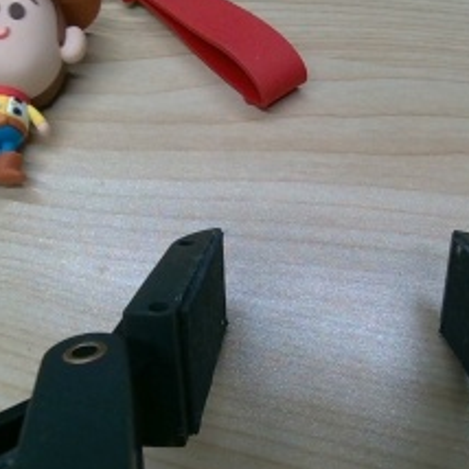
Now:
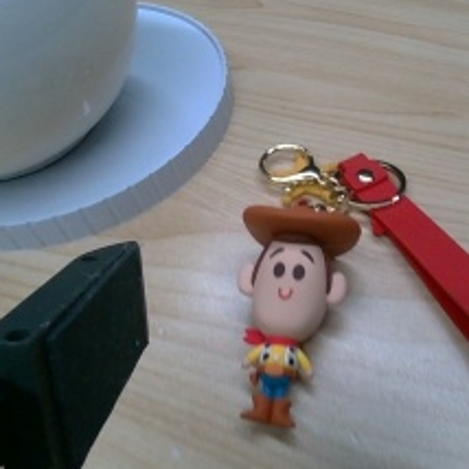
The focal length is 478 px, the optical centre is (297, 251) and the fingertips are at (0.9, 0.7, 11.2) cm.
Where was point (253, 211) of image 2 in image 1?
out of view
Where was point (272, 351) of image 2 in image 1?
out of view
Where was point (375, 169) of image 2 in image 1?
out of view
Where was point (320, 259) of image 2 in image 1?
[48, 5]
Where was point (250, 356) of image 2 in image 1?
out of view
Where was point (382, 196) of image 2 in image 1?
out of view
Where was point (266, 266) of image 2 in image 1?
out of view
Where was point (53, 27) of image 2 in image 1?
out of view
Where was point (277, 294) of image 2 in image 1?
out of view
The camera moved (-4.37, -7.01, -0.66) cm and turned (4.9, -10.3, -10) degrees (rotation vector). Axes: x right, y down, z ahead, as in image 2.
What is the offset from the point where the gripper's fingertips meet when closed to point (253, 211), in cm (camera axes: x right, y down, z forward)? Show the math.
Match in image 1: out of view, so can't triangulate
Depth: about 15.7 cm
Right of the camera = (x - centre x) * depth / focal length = (253 - 297) * 15.7 / 478 = -1.4 cm
Down from the camera = (y - centre y) * depth / focal length = (211 - 251) * 15.7 / 478 = -1.3 cm
From the fingertips = (right, down, depth) - fingertips = (-1.4, -1.3, 15.7) - (0.9, 0.7, 11.2) = (-2.3, -2.0, 4.5) cm
Is that point where the fingertips would close? no
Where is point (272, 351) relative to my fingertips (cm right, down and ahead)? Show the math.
Match in image 1: out of view, so can't triangulate
Depth: about 14.6 cm
Right of the camera = (x - centre x) * depth / focal length = (272 - 297) * 14.6 / 478 = -0.8 cm
Down from the camera = (y - centre y) * depth / focal length = (351 - 251) * 14.6 / 478 = 3.1 cm
From the fingertips = (right, down, depth) - fingertips = (-0.8, 3.1, 14.6) - (0.9, 0.7, 11.2) = (-1.7, 2.4, 3.4) cm
Is that point where the fingertips would close? no
